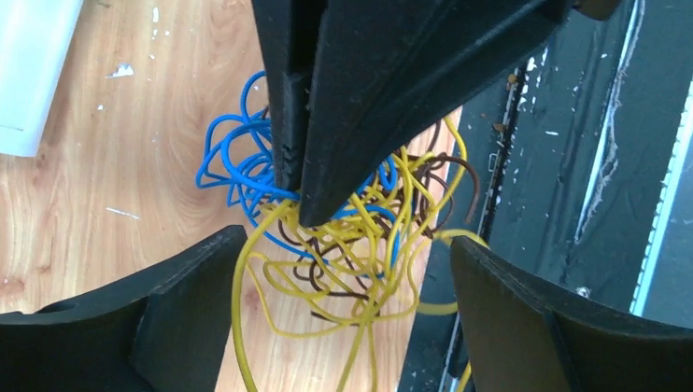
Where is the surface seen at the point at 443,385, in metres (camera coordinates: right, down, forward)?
(0.076, 0.149, 0.317)

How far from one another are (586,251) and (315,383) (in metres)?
0.219

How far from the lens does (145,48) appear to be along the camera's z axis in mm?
261

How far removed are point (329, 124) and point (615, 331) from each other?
0.059 meters

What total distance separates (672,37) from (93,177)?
1.339 feet

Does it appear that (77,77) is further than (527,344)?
Yes

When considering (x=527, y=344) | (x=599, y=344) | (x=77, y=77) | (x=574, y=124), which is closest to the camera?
(x=599, y=344)

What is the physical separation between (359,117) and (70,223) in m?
0.277

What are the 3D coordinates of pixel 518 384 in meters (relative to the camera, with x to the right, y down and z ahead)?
(0.039, 0.043, 0.091)

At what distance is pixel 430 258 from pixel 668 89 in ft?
0.675

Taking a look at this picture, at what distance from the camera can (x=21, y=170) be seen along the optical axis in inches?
10.43

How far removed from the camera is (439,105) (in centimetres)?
9.8

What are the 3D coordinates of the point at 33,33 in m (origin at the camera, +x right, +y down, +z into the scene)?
(-0.172, -0.090, 0.219)

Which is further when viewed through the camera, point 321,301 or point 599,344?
point 321,301

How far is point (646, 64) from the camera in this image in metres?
0.276

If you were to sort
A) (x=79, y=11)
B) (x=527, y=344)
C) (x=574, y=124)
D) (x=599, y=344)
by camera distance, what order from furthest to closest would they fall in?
(x=574, y=124) → (x=79, y=11) → (x=527, y=344) → (x=599, y=344)

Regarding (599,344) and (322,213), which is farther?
(322,213)

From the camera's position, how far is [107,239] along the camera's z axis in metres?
0.273

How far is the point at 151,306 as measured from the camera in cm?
8.3

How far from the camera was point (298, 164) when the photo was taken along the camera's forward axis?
0.312 feet

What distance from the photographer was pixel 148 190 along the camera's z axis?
27.1 cm

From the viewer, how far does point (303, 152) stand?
9.2cm

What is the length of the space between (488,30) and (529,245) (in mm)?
247
